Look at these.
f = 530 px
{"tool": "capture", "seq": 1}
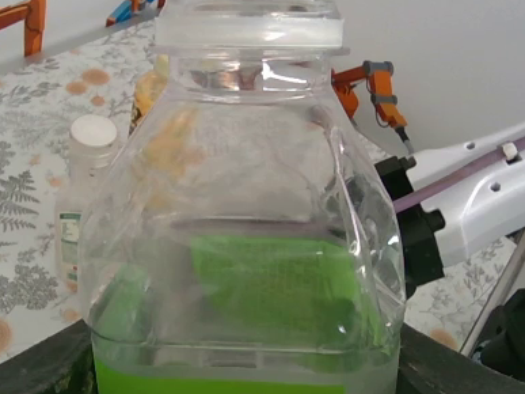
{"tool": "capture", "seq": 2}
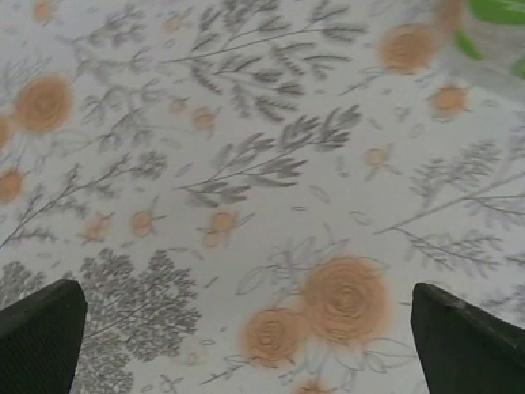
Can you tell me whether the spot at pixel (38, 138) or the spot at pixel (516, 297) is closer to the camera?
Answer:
spot at pixel (516, 297)
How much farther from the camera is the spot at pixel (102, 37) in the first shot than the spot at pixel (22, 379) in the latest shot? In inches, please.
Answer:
30.8
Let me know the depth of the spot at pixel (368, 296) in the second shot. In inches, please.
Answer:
10.7
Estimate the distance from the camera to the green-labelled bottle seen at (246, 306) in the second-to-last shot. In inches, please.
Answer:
3.1
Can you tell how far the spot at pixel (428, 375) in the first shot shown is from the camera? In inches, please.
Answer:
3.3
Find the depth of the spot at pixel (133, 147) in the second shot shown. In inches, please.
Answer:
12.4
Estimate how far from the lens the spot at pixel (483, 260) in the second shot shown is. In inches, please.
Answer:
10.5
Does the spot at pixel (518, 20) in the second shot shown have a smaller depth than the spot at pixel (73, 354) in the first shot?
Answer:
No.
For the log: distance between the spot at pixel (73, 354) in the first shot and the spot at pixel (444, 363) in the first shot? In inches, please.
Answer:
2.5
